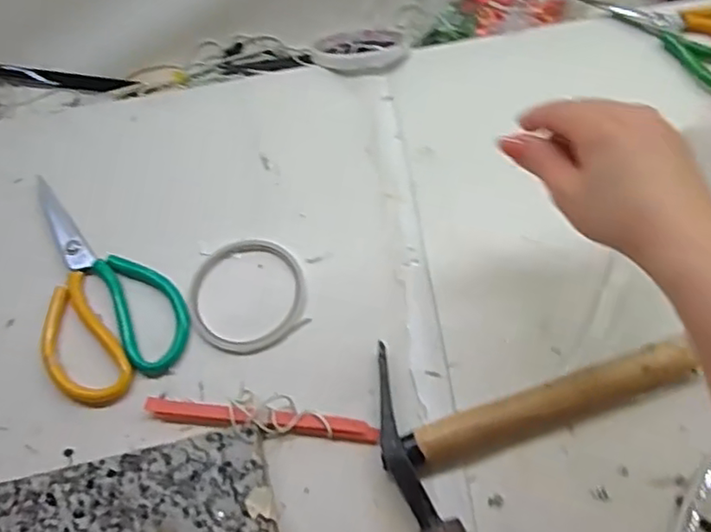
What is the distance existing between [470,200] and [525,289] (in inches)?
3.40

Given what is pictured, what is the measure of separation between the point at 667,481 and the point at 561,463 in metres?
0.07

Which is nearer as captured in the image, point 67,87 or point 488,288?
point 488,288

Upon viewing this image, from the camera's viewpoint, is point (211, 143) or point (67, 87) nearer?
point (211, 143)

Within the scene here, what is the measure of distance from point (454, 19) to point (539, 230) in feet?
0.77

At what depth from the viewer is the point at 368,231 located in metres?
0.50

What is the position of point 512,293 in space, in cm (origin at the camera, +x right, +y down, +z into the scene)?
(12.1, 2.1, 48.8)

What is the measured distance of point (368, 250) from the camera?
496 millimetres

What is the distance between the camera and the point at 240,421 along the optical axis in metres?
0.43

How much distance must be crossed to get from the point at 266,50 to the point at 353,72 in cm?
10.6

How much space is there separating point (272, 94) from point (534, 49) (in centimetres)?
23.8

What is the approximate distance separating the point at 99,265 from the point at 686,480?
449mm

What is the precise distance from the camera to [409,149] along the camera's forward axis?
0.54 m

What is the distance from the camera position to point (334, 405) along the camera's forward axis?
45.4 cm

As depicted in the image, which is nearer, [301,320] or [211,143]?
[301,320]

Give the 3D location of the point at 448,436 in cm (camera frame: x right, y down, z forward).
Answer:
(6.2, 11.5, 42.5)

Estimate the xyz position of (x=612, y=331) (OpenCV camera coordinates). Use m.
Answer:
(0.189, 0.048, 0.466)

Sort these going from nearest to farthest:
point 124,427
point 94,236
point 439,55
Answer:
point 124,427, point 94,236, point 439,55

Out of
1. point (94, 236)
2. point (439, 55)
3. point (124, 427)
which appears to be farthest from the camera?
point (439, 55)

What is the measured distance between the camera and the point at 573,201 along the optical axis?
353 mm

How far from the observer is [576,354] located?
0.47m

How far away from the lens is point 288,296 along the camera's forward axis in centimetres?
48.2

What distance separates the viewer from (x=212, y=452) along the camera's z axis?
1.377 feet
